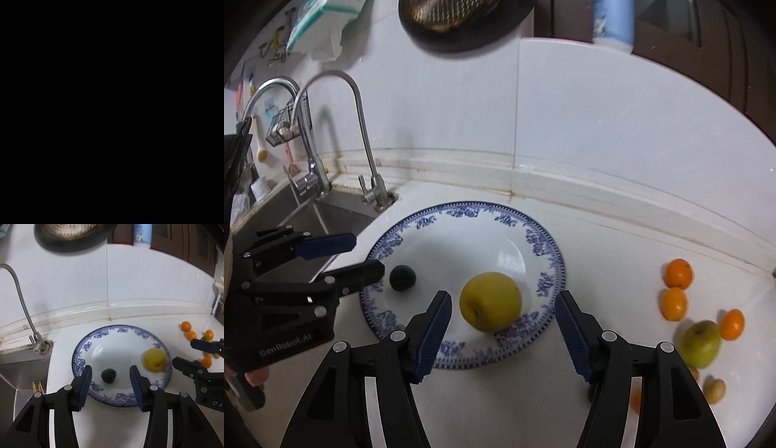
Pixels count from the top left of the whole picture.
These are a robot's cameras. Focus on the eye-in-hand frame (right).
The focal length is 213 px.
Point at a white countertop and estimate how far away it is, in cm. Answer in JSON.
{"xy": [604, 262], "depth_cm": 23.2}
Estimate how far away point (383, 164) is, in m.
0.389
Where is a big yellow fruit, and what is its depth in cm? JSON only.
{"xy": [490, 301], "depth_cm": 14.7}
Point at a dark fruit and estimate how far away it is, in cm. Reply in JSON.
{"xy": [403, 277], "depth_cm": 18.6}
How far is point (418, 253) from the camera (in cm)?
23.1
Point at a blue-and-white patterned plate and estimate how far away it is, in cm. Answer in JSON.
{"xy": [545, 247], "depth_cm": 23.3}
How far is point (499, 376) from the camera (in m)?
0.139
